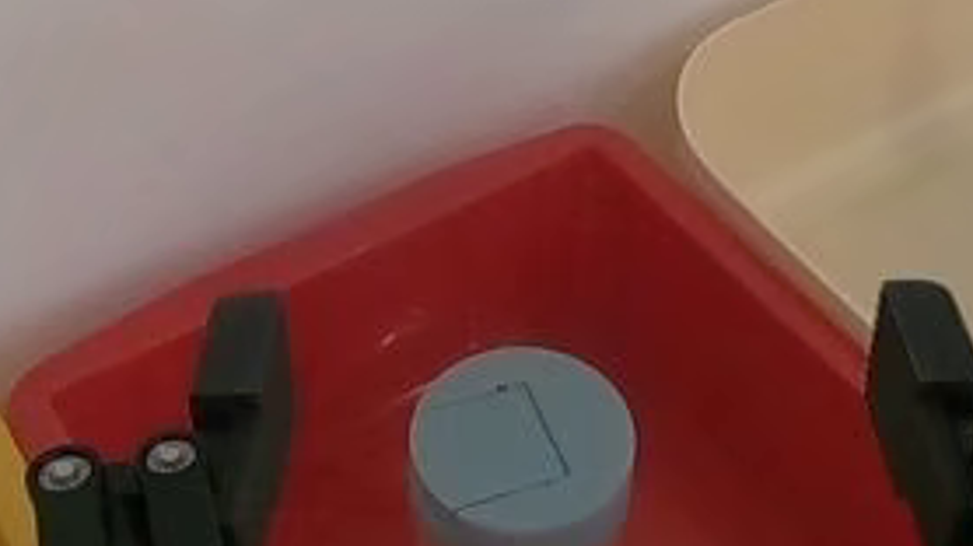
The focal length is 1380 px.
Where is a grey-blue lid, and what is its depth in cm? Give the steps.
Pixel: (519, 439)
Opposite edges: (411, 463), (631, 463)
Size in the image = 631 - 411 = 220 px
Actual size ≈ 4.8 cm
Depth = focal length * actual size / size in the image = 1380 * 4.8 / 220 = 30.1 cm
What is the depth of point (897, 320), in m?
0.17
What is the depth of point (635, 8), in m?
0.43
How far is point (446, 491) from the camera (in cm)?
29.5
